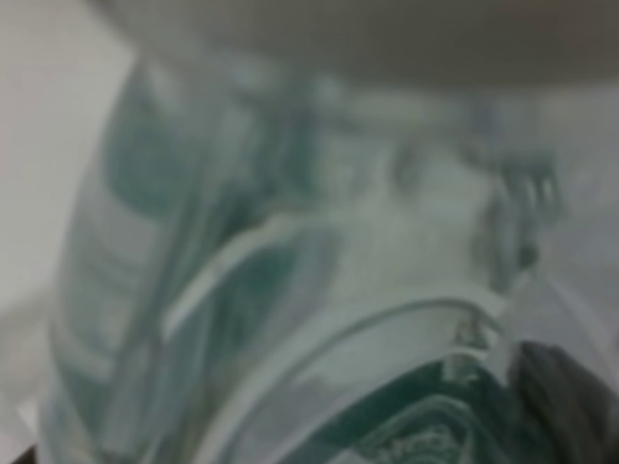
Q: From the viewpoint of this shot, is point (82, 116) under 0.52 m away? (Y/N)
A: Y
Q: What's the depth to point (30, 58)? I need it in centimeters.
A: Point (30, 58) sits about 22.9 cm away.
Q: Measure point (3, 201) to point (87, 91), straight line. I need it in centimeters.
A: 4.5 cm or so.
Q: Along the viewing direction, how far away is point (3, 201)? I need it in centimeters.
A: The depth is 25.2 cm.
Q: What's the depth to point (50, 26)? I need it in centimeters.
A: I'd say 22.9 cm.
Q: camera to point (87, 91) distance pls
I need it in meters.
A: That's 0.255 m.
